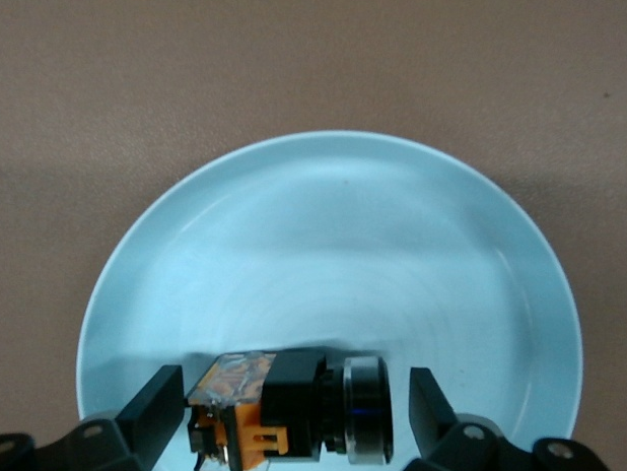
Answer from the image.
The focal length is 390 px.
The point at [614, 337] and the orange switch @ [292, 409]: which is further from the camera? The point at [614, 337].
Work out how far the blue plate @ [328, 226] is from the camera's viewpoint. 0.148 metres.
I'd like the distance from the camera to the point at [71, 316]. 0.157 metres.
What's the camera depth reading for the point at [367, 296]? 0.153 metres.
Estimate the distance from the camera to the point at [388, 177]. 0.143 metres.
